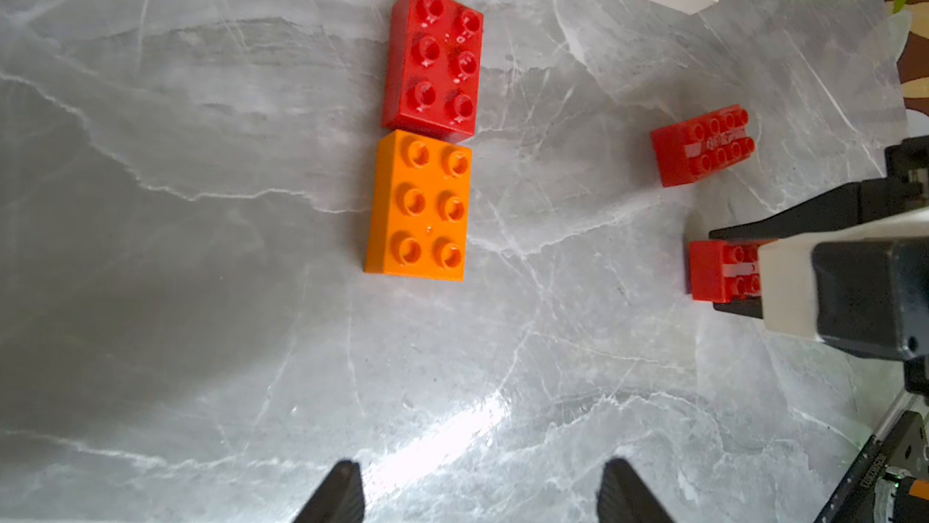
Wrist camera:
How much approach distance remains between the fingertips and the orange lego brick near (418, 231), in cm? 8.8 centimetres
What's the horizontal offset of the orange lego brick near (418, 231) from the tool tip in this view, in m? 0.021 metres to the left
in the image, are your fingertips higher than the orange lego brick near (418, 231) no
